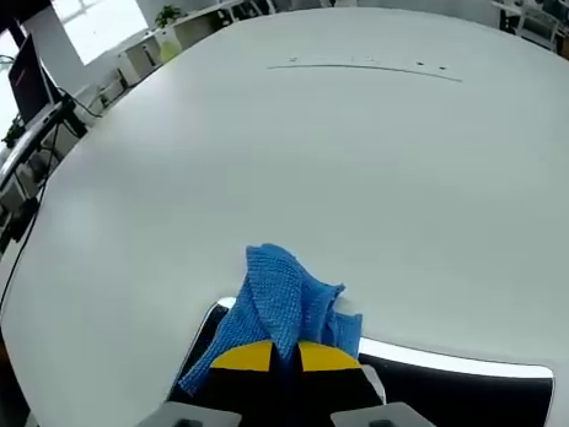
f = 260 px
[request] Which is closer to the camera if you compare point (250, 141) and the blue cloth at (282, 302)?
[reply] the blue cloth at (282, 302)
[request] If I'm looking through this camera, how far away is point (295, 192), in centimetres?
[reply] about 20.2 centimetres
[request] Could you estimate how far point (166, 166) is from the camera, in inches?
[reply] about 10.7 inches
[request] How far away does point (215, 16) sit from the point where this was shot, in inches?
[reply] about 119.4 inches
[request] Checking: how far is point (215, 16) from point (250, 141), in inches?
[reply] about 165.3 inches
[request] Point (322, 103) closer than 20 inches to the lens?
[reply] yes
